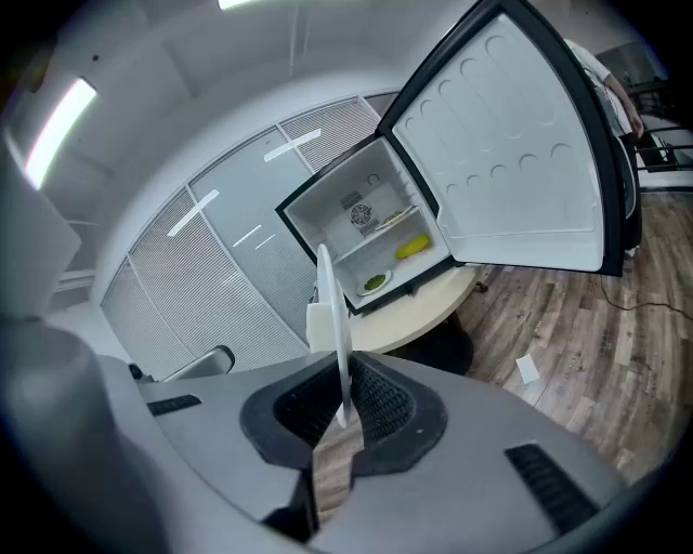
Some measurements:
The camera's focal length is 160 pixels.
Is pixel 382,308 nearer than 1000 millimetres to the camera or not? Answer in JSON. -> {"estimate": true}
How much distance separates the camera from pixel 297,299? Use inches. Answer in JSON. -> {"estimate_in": 59.2}
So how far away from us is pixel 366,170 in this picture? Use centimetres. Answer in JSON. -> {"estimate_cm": 57.7}
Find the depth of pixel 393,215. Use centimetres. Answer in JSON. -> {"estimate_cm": 52.6}
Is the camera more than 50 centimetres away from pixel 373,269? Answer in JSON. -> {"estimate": true}
